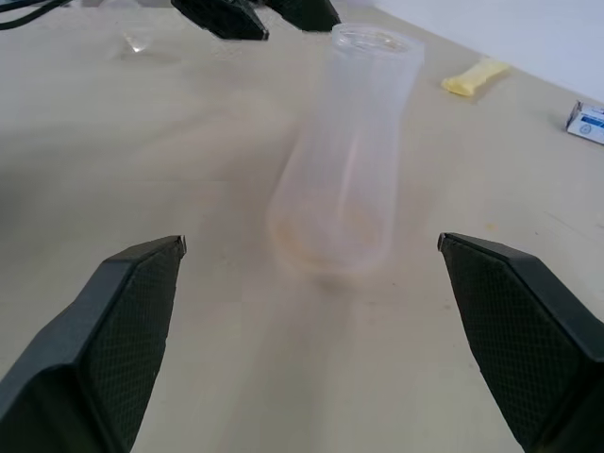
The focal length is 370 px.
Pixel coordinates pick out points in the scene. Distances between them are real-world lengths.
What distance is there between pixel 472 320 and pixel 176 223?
215 mm

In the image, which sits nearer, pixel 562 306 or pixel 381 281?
pixel 562 306

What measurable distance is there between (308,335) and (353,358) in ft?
0.09

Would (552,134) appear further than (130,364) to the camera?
Yes

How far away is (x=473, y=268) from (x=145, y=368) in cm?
7.3

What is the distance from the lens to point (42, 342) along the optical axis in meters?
0.06

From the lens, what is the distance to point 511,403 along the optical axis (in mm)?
71

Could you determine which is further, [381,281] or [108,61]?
[108,61]

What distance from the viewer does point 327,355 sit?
197mm

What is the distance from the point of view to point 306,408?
173mm

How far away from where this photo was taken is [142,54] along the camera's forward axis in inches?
18.67

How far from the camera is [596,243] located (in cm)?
31.1

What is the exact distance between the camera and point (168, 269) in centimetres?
9.0

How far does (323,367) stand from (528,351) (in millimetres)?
138

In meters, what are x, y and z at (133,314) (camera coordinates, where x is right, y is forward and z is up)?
(-0.030, 0.069, -0.017)

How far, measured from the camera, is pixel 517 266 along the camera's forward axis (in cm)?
7.2

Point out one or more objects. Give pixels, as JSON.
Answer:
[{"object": "funnel", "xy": [138, 42]}]

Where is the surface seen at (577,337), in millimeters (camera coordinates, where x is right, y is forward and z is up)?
(44, 58, -18)
